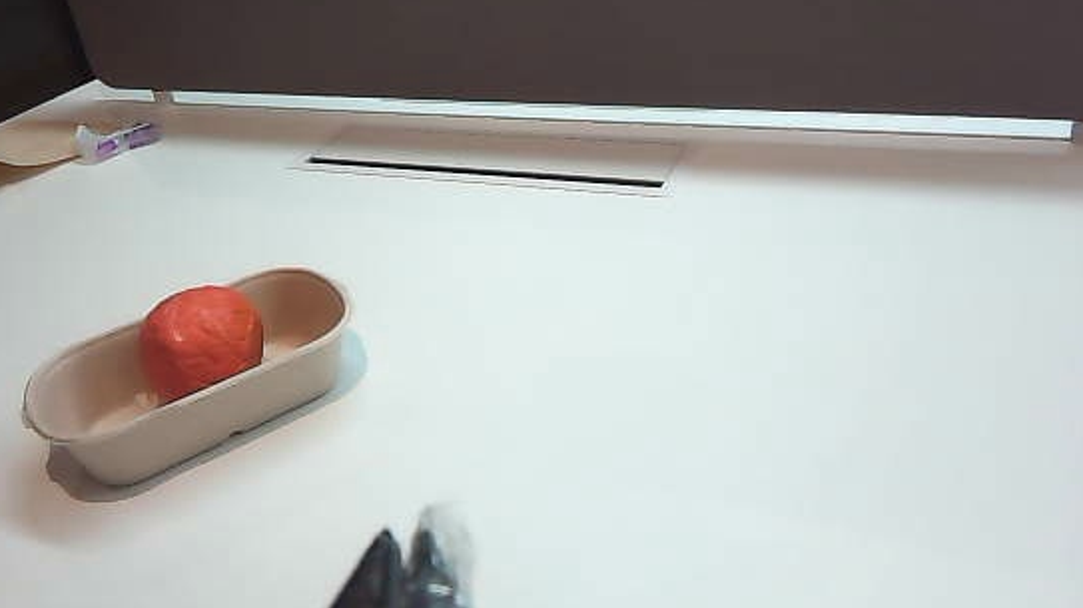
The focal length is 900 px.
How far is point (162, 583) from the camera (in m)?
0.45
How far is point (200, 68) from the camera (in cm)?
111.5
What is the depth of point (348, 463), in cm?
51.3
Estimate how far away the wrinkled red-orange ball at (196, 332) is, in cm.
55.5
